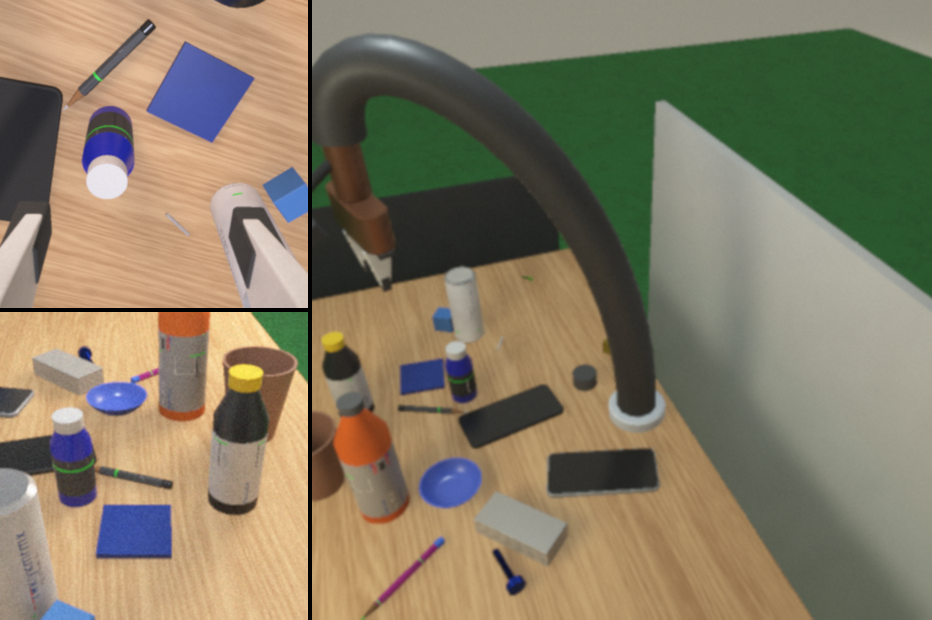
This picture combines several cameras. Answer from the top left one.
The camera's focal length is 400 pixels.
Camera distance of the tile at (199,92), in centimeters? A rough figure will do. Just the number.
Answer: 36
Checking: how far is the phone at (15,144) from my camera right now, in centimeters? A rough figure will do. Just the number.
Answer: 37
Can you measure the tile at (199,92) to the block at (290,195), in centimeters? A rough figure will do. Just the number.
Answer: 13
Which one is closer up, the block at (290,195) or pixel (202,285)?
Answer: block at (290,195)
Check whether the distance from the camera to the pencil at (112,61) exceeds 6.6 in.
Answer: yep
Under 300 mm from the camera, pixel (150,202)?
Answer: nope
